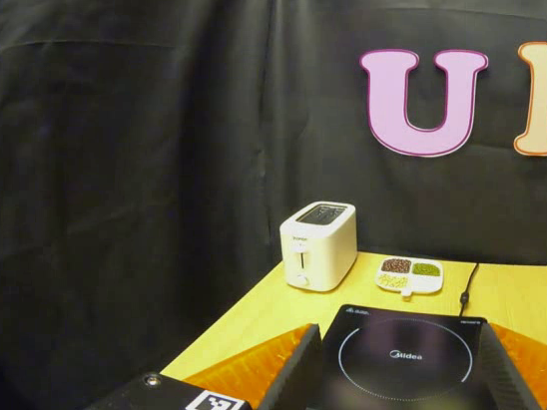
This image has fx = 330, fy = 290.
Give me the range from the camera to the white toaster at 317,245. In centimeters, please. Answer in a sentence.
Answer: The camera sees the white toaster at 317,245 at a depth of 59.8 centimeters.
What depth does the camera see the cooktop at 402,391 at? In centimeters, please. Answer in a sentence.
Answer: From the lens, the cooktop at 402,391 is about 30.8 centimeters away.
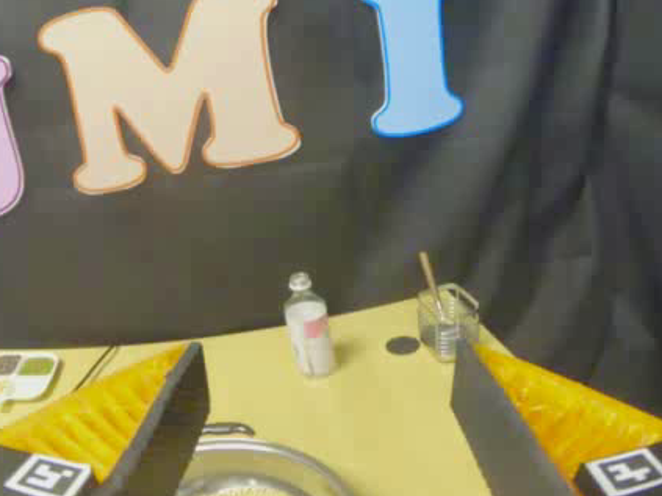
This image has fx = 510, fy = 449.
Give me the range from the camera to the bottle at 310,329. In centimeters, please. Answer in a sentence.
Answer: The camera sees the bottle at 310,329 at a depth of 71.3 centimeters.
What depth does the camera see point 384,362 at? In centimeters, please. Tell me briefly.
Answer: From the lens, point 384,362 is about 77.4 centimeters away.
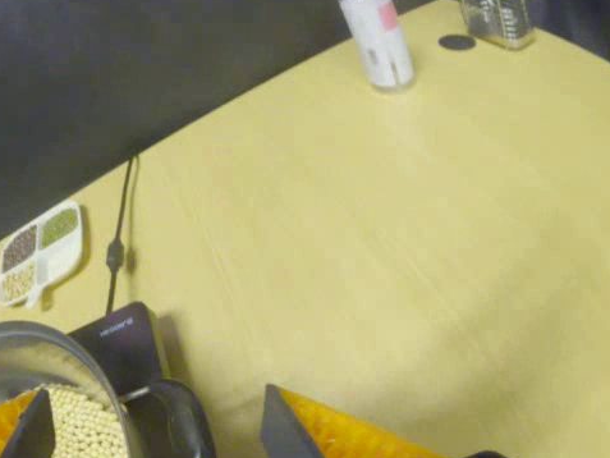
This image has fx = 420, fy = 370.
Give me the range from the camera to the small bottle at 372,19. In centimeters, please. Answer in a sentence.
Answer: The camera sees the small bottle at 372,19 at a depth of 40.2 centimeters.
What depth does the camera see the cooktop at 132,335 at? In centimeters, please. Answer in a sentence.
Answer: From the lens, the cooktop at 132,335 is about 29.2 centimeters away.
